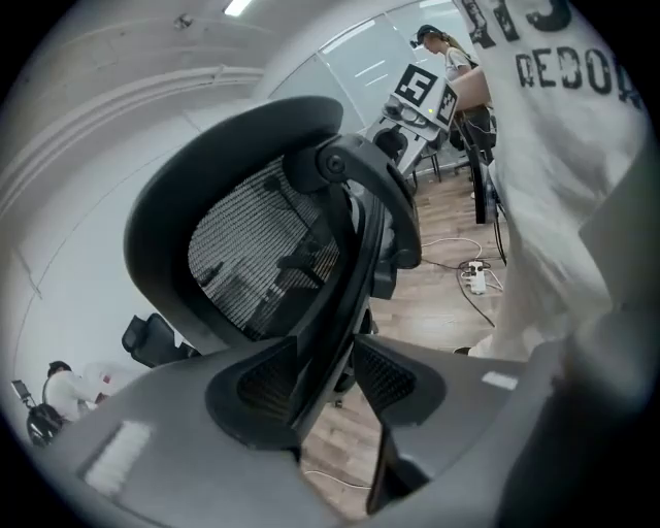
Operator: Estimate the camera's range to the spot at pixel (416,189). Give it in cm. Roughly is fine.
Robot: Looks like 187 cm.
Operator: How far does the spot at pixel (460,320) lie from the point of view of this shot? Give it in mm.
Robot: 708 mm or so.
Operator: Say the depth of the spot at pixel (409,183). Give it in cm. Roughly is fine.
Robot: Somewhere near 187 cm.
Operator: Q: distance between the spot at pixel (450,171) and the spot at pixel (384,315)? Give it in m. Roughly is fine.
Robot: Roughly 2.26 m in a straight line.
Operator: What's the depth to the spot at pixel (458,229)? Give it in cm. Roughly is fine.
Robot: Depth: 110 cm.
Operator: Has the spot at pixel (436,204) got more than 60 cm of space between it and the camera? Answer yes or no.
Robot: yes
